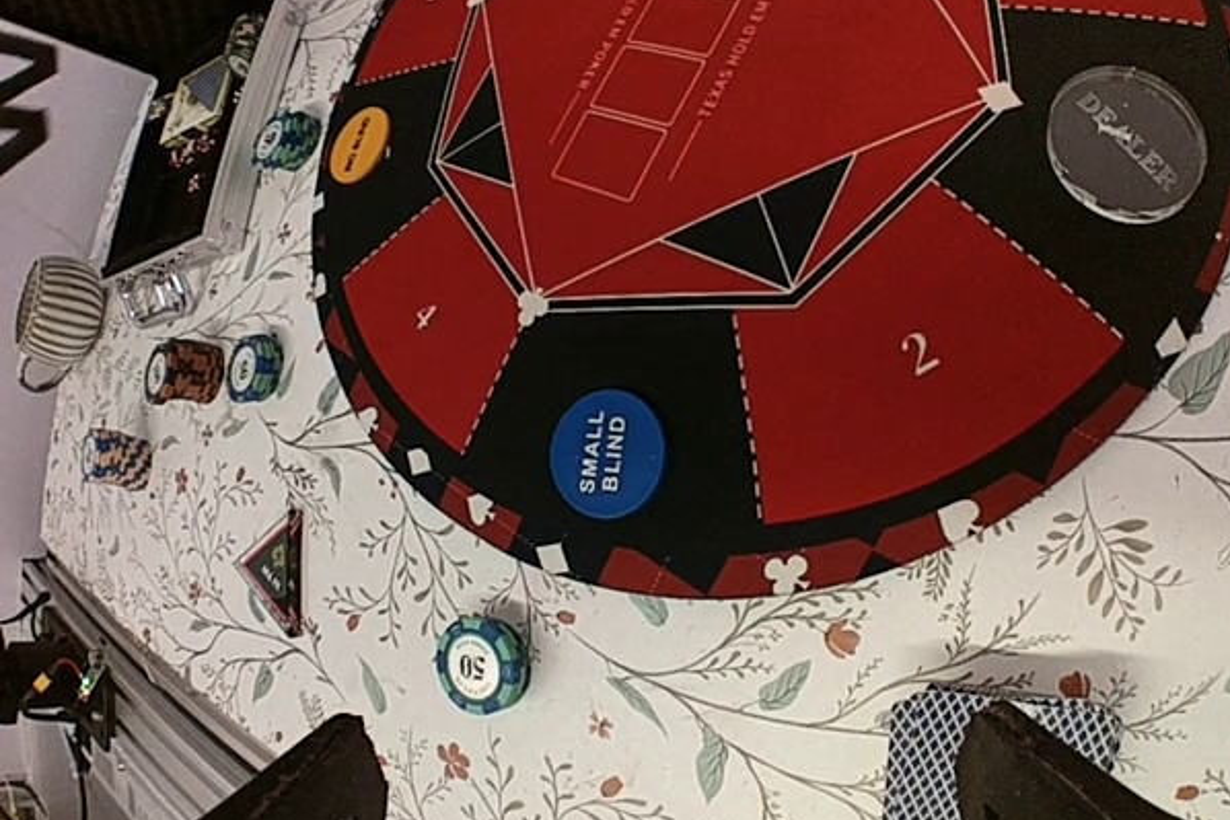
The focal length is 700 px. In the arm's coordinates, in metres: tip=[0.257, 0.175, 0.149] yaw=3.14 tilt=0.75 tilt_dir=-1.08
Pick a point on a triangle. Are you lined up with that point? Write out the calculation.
Triangle: at (797, 206)
Spot straight below the gripper: (844, 632)
Error right in the image ≈ -0.006 m
Error up in the image ≈ 0.152 m
Image right, in the arm's axes = (cos(yaw), sin(yaw)) = (cos(3.14), sin(3.14)) = (-1.000, 0.002)
Image up, in the arm's axes = (-sin(yaw), cos(yaw)) = (-0.002, -1.000)
Move = error right * image right + error up * image up = -0.006 * (-1.000, 0.002) + 0.152 * (-0.002, -1.000) = (0.006, -0.152) m
New position = tip + move = (0.257, 0.175) + (0.006, -0.152) = (0.263, 0.023) m
Distance to move = sqrt(0.006^2 + (-0.152)^2) = 0.152 m
Lined up (within 0.02 m)? 0.152 >= 0.02, so no
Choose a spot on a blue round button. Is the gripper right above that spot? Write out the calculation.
Blue round button: at (609, 444)
Spot straight below the gripper: (844, 632)
Error right in the image ≈ -0.082 m
Error up in the image ≈ 0.069 m
Image right, in the arm's axes = (cos(yaw), sin(yaw)) = (cos(3.14), sin(3.14)) = (-1.000, 0.002)
Image up, in the arm's axes = (-sin(yaw), cos(yaw)) = (-0.002, -1.000)
Move = error right * image right + error up * image up = -0.082 * (-1.000, 0.002) + 0.069 * (-0.002, -1.000) = (0.082, -0.069) m
New position = tip + move = (0.257, 0.175) + (0.082, -0.069) = (0.339, 0.106) m
Distance to move = sqrt(0.082^2 + (-0.069)^2) = 0.107 m
Lined up (within 0.02 m)? 0.107 >= 0.02, so no
